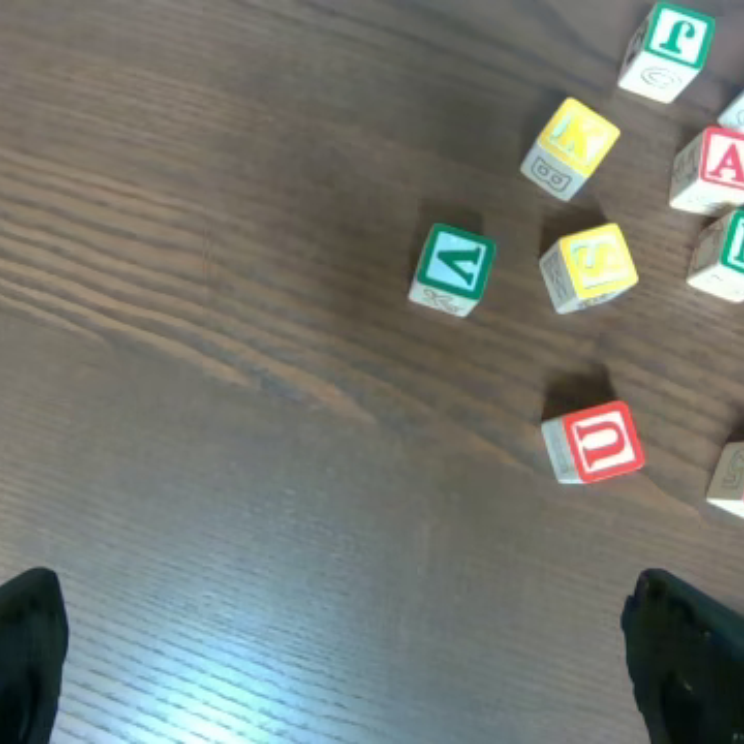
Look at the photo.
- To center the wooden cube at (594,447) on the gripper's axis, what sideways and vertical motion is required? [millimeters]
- Aligning the claw with the wooden cube at (594,447) in the gripper frame takes 110 mm right and 84 mm down.
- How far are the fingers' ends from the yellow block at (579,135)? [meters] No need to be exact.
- Something like 0.28 m.
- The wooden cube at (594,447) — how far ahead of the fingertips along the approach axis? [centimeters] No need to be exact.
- I'd say 18 cm.
